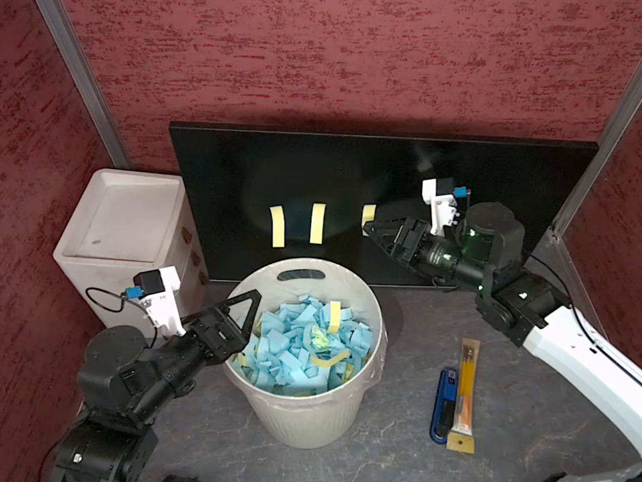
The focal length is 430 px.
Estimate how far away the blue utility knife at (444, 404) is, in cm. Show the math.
Real size: about 15.0 cm
Edges: (438, 442), (450, 367)
Apparent size = sqrt((450 - 438)^2 + (442 - 367)^2) = 76 px
Depth = focal length * real size / apparent size = 430 * 15.0 / 76 = 84.9 cm
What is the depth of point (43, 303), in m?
0.817
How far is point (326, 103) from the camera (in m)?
0.977
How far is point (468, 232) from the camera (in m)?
0.535
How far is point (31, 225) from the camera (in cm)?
78.4
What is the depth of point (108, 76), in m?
0.937
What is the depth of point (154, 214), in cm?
90.7
